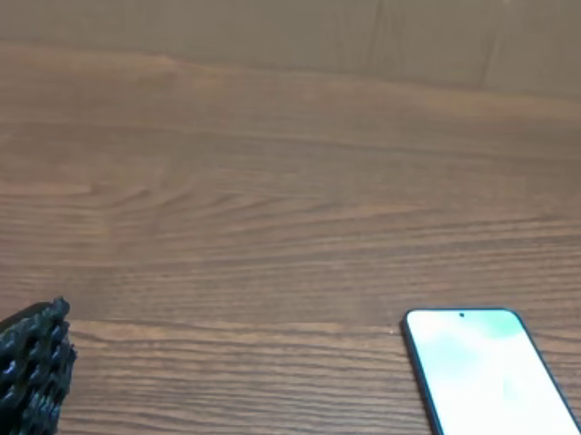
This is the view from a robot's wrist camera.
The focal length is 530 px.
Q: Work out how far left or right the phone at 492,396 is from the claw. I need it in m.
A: 0.089 metres to the right
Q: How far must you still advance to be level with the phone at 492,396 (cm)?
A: ~11.8 centimetres
